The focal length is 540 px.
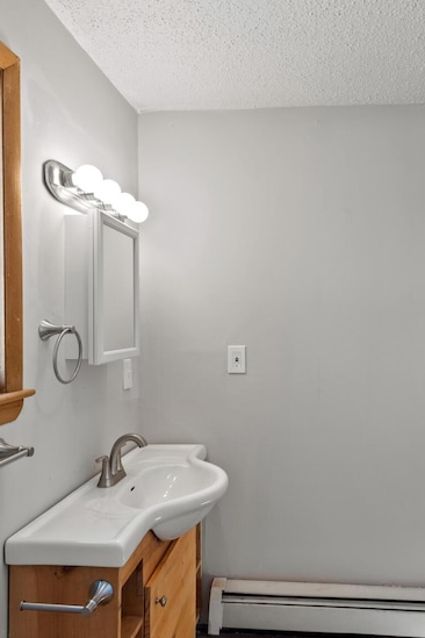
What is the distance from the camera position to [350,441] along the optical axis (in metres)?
2.32

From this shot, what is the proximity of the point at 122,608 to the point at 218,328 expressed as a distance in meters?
1.15

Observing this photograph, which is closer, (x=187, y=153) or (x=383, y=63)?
(x=383, y=63)

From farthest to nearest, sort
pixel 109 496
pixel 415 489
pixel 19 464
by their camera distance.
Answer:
pixel 415 489 → pixel 109 496 → pixel 19 464

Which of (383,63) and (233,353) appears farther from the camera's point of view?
(233,353)

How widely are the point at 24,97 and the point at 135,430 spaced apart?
4.71 feet

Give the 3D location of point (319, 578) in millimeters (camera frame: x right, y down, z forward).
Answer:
(474, 1126, 2352)

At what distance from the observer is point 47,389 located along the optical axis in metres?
1.67

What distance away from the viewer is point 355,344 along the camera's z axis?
232 cm

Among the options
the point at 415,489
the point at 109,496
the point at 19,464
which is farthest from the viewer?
the point at 415,489

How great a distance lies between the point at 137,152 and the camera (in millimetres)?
2498

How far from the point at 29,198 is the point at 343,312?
136cm

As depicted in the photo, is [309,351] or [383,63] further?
[309,351]

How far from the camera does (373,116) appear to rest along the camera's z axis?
7.51 feet

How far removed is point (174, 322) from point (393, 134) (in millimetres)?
1277

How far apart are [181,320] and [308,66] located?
118 centimetres

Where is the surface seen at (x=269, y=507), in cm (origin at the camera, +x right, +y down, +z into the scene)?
(26, 82, 239)

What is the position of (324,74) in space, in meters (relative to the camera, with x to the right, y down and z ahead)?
(0.44, -0.95, 2.03)

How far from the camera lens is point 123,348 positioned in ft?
6.86

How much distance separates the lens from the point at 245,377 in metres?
2.42

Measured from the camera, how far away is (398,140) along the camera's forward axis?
2271mm

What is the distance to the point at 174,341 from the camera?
8.13ft

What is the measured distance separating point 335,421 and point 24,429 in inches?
51.7
